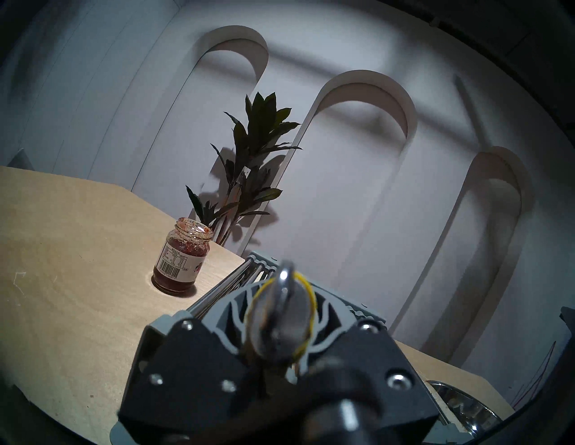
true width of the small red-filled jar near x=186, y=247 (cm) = 5.3
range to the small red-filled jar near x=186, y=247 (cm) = 26.6
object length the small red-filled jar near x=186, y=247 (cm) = 10.0
